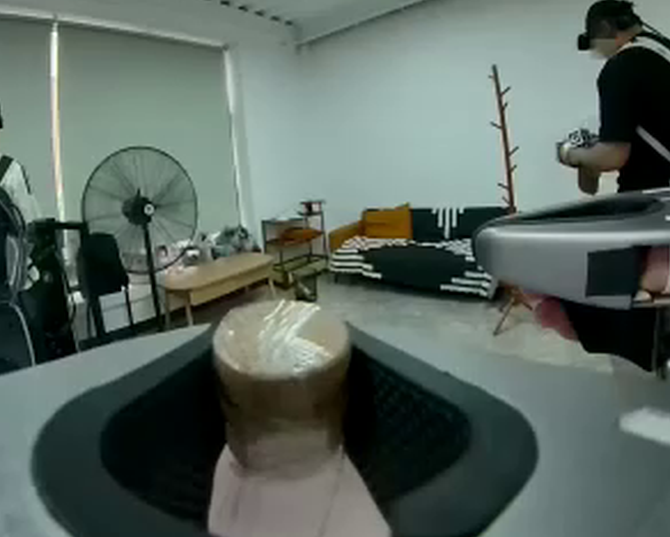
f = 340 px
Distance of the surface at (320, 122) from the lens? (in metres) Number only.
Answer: 3.72
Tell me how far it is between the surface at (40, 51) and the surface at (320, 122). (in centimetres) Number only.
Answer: 291
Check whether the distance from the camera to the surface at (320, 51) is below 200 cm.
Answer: no
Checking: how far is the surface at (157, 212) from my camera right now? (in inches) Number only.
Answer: 77
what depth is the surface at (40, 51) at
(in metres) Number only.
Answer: 1.62
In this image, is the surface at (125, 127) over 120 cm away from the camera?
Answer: yes
